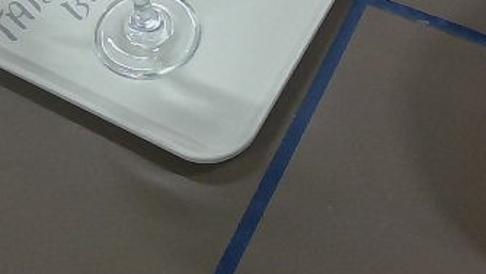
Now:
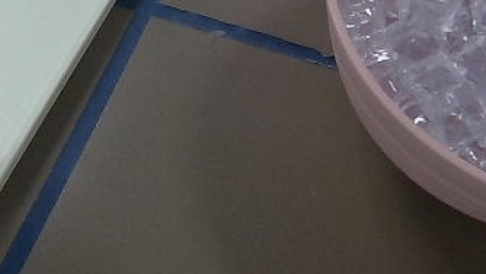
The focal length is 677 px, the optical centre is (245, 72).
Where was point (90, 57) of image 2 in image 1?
[321, 32]
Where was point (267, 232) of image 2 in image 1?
[467, 179]
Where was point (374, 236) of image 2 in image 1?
out of view
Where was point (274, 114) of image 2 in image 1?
[471, 90]
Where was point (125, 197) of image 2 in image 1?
[354, 141]
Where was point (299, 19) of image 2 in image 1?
out of view
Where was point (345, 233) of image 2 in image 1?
out of view
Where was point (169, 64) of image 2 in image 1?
[384, 43]
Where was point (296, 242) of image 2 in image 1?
out of view
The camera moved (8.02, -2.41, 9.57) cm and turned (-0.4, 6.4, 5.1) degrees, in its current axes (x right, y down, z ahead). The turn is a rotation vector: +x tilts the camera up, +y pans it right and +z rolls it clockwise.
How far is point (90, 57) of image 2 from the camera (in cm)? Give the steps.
Match in image 1: (321, 32)
Lens distortion: small
With the camera's turn undone = (321, 32) rotated by (0.4, -6.4, -5.1) degrees = (241, 24)
Parallax in x = 241 − 90 = 151 px
Pixels from centre = 241 − 245 = -4 px
Depth = (focal length × move right − pixels from centre × move ahead) / parallax = (677 × 8.02 − (-4) × 9.57) / 151 = (5429.54 − (-38.28)) / 151 = 5467.82 / 151 = 36.2 cm
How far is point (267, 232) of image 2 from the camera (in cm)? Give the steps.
Match in image 1: (467, 179)
Lens distortion: small
With the camera's turn undone = (467, 179) rotated by (0.4, -6.4, -5.1) degrees = (394, 155)
Parallax in x = 394 − 267 = 127 px
Pixels from centre = 394 − 245 = 149 px
Depth = (focal length × move right − pixels from centre × move ahead) / parallax = (677 × 8.02 − 149 × 9.57) / 127 = (5429.54 − 1425.93) / 127 = 4003.61 / 127 = 31.5 cm
